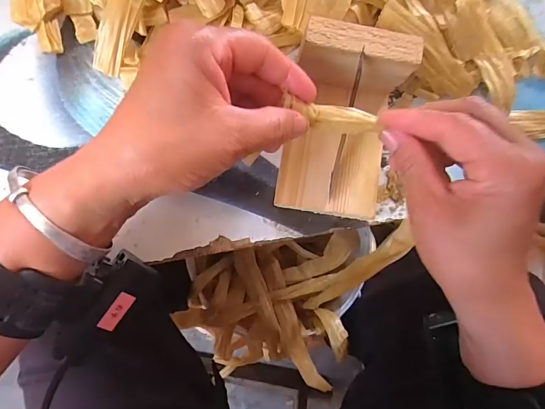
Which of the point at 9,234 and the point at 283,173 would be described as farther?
the point at 283,173

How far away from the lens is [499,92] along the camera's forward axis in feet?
0.929

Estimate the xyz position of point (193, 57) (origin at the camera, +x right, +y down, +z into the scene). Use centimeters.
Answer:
(-3.7, -6.9, 17.9)

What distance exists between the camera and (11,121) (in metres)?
0.276

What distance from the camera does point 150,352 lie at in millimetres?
355

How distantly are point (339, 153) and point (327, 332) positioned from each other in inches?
11.78

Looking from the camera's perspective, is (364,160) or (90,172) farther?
(364,160)

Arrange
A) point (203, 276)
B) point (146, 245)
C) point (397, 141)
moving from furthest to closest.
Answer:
point (203, 276) → point (146, 245) → point (397, 141)

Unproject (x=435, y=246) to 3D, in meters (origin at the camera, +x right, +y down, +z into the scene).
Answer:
(0.090, 0.023, 0.210)

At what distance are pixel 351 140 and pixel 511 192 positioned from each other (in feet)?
0.399

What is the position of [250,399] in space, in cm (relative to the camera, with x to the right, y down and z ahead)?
(-4.2, 38.1, 74.6)

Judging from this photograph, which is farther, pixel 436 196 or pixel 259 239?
pixel 259 239

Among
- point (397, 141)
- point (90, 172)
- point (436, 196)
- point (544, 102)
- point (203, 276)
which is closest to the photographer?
point (90, 172)

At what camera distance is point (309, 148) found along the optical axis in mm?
279

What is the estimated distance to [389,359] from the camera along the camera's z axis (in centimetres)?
41.7

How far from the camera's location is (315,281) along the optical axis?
0.515m

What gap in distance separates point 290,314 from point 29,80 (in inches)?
15.07

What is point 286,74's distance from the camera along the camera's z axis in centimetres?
21.7

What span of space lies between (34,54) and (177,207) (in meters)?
0.157

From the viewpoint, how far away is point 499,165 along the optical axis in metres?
0.180

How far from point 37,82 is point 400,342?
16.32 inches

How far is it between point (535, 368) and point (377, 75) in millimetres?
197

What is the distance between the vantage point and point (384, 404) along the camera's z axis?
40.8cm
